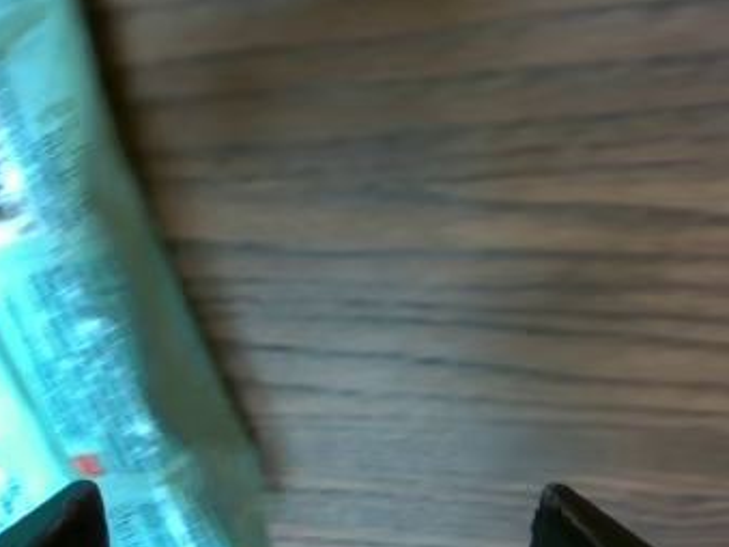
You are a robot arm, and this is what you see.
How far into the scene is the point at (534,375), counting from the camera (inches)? 5.6in
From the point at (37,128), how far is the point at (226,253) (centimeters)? 4.0cm
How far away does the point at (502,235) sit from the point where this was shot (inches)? 5.1in
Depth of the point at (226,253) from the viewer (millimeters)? 131mm
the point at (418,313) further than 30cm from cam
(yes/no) no
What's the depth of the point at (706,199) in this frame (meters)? 0.125m
